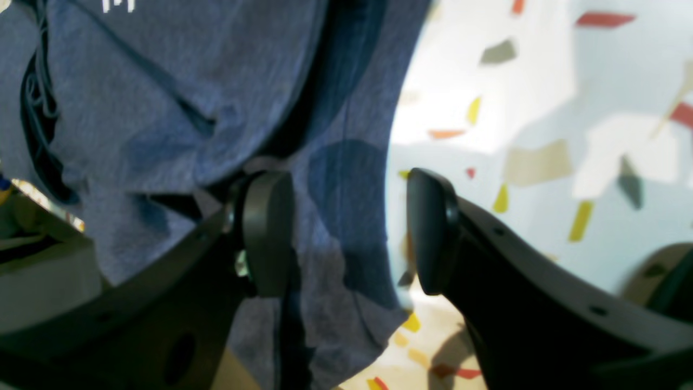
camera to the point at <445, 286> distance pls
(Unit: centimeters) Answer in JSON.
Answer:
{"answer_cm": 8.8}
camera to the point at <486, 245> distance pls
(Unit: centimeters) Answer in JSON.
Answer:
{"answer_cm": 7.2}
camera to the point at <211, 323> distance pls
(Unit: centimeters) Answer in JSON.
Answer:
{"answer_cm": 7.4}
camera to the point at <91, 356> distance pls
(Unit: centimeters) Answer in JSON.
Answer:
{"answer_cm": 4.4}
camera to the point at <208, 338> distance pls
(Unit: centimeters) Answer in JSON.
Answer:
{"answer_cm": 7.3}
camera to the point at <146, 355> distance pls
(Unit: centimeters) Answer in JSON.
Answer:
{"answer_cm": 5.5}
